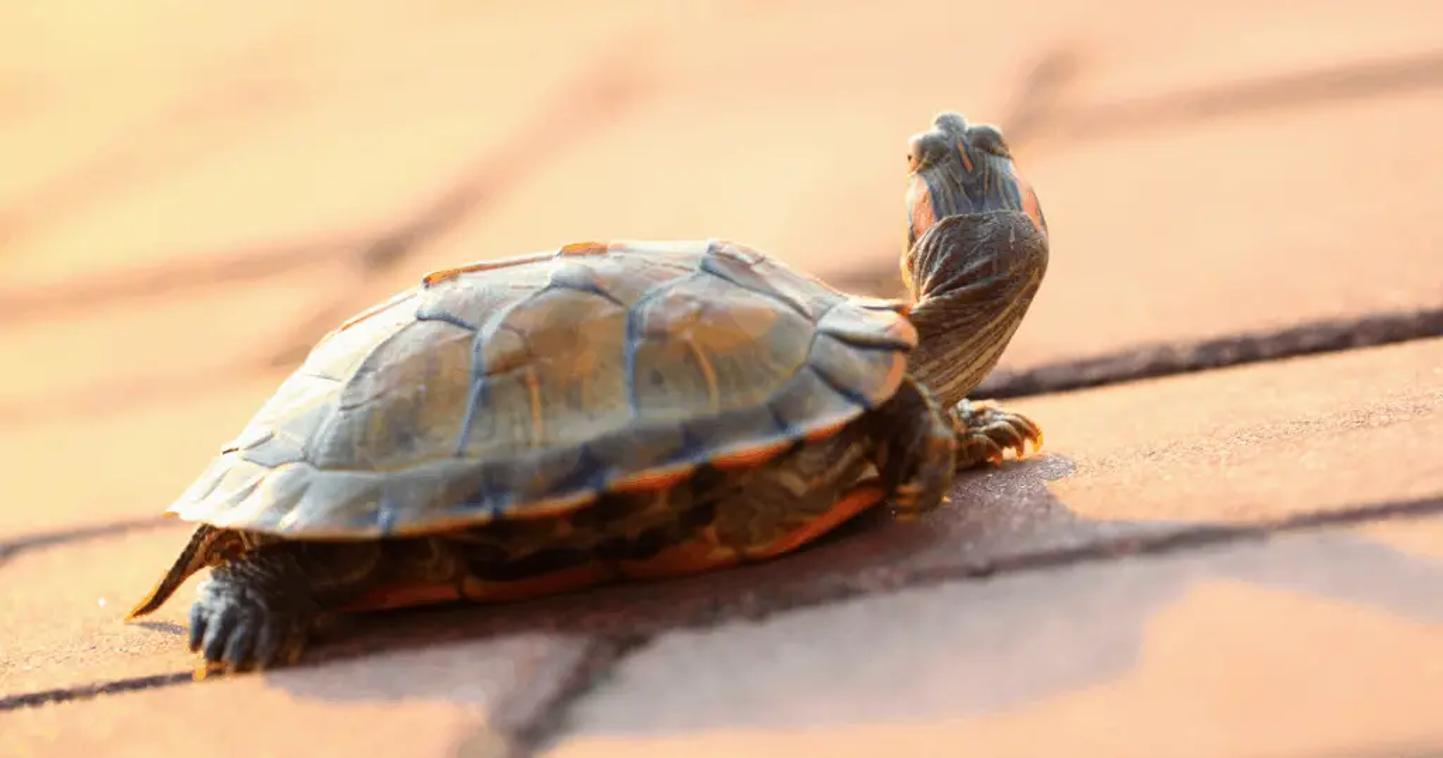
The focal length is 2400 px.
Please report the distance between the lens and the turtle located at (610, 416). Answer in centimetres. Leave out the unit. 35.9
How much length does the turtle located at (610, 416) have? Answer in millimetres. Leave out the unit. 149
